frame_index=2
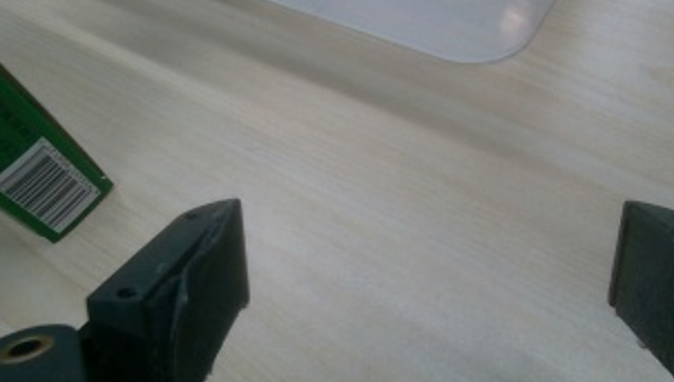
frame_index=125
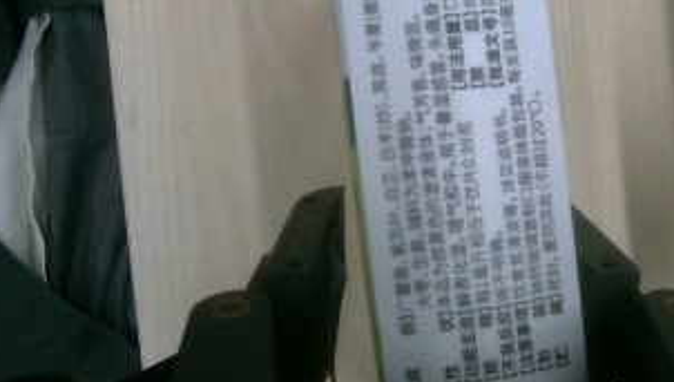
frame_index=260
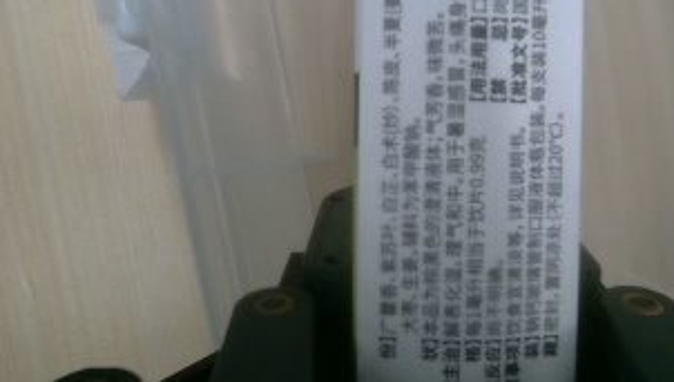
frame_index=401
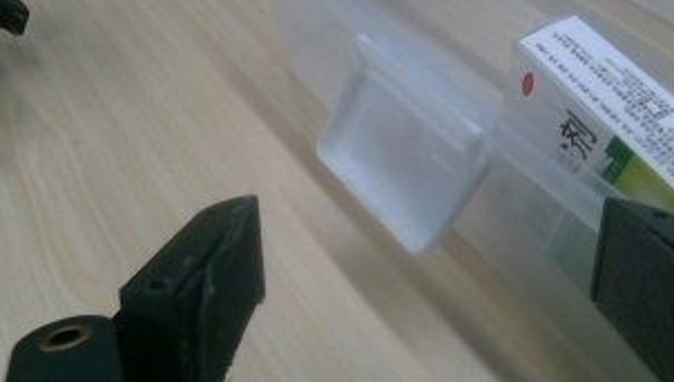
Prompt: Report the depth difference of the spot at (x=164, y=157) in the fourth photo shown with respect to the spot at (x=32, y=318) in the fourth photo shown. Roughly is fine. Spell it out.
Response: Four centimetres.

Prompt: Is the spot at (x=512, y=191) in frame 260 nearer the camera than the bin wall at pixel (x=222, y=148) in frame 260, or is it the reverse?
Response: The spot at (x=512, y=191) in frame 260.

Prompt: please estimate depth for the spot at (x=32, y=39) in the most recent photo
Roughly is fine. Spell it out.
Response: Thirty-six centimetres.

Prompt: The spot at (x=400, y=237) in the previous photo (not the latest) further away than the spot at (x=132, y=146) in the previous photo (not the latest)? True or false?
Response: False.

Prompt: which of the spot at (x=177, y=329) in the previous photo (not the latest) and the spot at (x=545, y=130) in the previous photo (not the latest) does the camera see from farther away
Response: The spot at (x=177, y=329) in the previous photo (not the latest).

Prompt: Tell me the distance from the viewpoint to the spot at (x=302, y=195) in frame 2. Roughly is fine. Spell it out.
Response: Seventeen centimetres.

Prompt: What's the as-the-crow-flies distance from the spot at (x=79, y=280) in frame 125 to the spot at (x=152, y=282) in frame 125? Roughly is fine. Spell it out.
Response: Eleven centimetres.

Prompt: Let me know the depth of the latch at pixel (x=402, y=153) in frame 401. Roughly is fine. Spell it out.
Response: Eighteen centimetres.

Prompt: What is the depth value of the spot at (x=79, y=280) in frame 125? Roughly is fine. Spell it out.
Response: Twenty-five centimetres.

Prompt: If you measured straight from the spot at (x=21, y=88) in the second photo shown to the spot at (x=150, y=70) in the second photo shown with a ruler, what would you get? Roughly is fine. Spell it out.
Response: Thirteen centimetres.

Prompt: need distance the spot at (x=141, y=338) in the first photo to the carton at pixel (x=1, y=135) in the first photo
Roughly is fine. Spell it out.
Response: Eleven centimetres.

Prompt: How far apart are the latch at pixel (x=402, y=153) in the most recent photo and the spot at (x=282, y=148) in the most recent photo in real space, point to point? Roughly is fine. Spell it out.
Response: Twelve centimetres.

